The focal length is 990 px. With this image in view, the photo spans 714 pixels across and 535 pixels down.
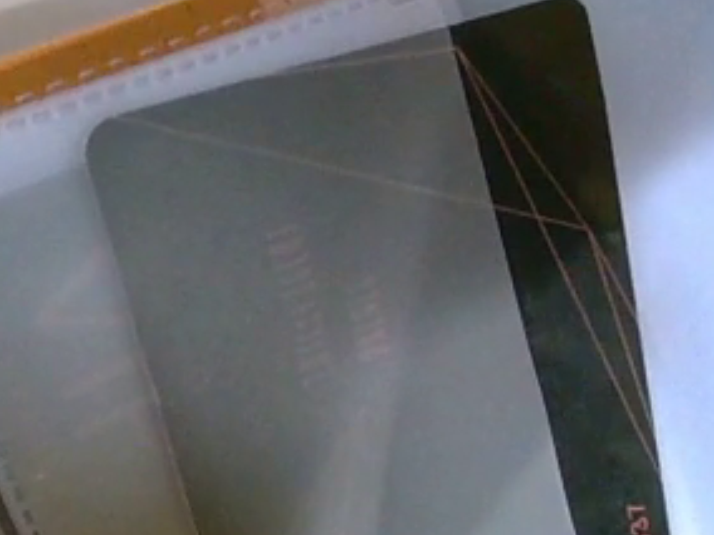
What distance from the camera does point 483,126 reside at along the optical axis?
0.331 ft

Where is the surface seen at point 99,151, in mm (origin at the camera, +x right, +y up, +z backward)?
(-21, 10, -81)

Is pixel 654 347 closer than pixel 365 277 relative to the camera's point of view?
No

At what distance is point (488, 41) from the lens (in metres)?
0.102

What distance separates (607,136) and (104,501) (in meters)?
0.066

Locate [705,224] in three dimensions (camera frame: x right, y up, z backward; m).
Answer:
(0.041, 0.005, -0.120)

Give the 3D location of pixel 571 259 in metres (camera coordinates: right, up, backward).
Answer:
(0.023, 0.001, -0.107)

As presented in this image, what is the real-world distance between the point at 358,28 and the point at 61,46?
27 millimetres

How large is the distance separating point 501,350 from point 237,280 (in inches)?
1.19

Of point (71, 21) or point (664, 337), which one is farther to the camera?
point (664, 337)

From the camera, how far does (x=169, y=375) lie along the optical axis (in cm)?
8.5

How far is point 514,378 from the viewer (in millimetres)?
104

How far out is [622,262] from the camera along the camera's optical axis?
111 mm

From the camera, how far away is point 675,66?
117 mm

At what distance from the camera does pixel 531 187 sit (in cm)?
10.4

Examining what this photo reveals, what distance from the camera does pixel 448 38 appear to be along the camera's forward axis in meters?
0.100

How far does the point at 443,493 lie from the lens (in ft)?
0.328

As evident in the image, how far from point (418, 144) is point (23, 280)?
0.130ft

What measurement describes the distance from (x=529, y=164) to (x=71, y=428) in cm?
5.3

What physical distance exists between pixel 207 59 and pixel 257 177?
0.037 ft

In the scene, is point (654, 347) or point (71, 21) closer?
point (71, 21)
